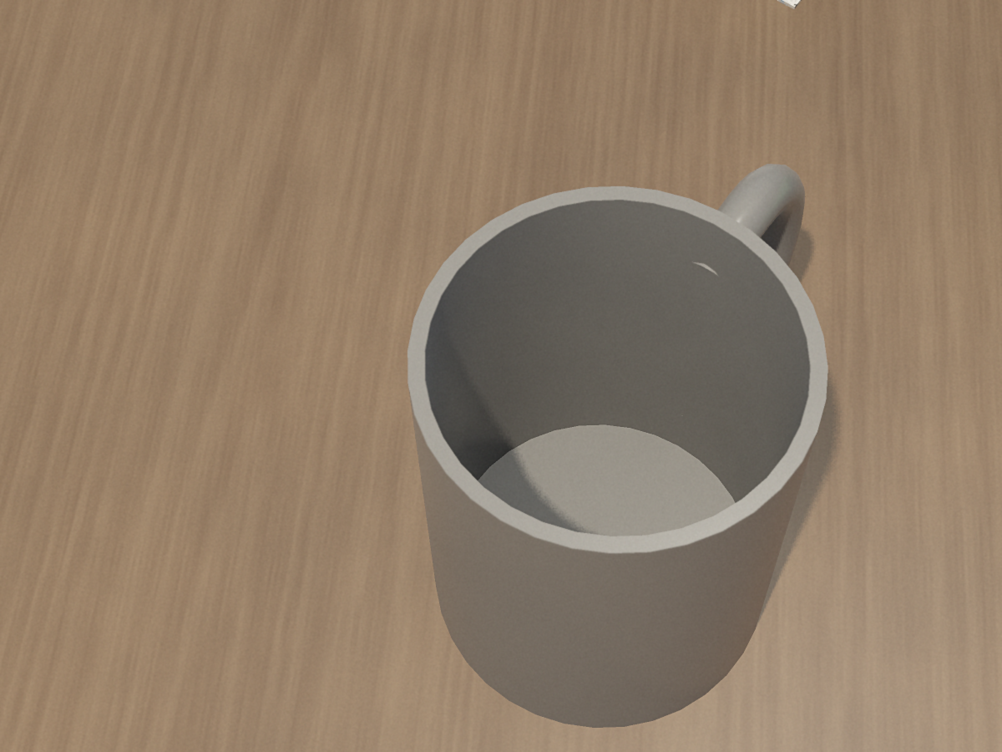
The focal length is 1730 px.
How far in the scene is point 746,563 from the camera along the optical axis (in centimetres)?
30.8

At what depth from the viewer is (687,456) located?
390 millimetres

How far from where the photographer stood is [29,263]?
0.423m

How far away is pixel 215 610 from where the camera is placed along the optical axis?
0.379 metres

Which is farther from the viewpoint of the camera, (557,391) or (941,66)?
(941,66)

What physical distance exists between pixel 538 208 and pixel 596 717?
0.111 m

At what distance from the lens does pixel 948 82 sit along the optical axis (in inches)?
17.51

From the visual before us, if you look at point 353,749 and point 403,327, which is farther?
point 403,327

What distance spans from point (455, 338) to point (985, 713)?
0.463 feet

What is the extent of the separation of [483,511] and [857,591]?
0.124 metres

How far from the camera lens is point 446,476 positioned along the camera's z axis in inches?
11.45

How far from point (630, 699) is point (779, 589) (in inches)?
1.95

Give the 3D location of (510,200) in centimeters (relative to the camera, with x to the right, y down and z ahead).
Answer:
(0.2, -4.4, 43.0)

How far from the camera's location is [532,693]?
0.355 m

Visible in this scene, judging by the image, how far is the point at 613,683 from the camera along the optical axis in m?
0.340

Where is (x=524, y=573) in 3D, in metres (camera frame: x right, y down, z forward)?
(0.004, 0.034, 0.300)

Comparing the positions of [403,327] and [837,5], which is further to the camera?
[837,5]
